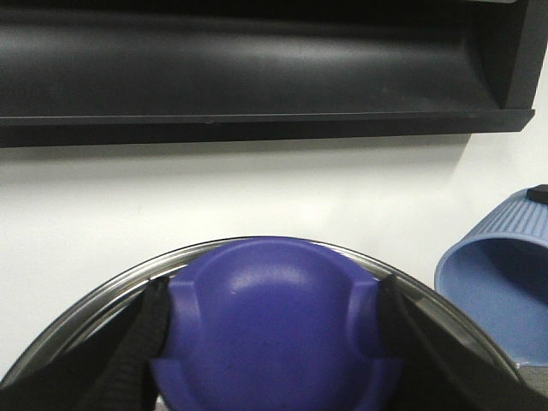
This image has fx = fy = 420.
pixel (x=133, y=165) distance from viewpoint: 398 millimeters
camera range to pixel (x=502, y=378): 71 millimeters
lens-to-pixel (x=350, y=161) distance: 464 millimeters
pixel (x=515, y=218)/pixel (x=134, y=69) closer to camera: pixel (x=515, y=218)
pixel (x=358, y=74) range from camera: 397 millimeters
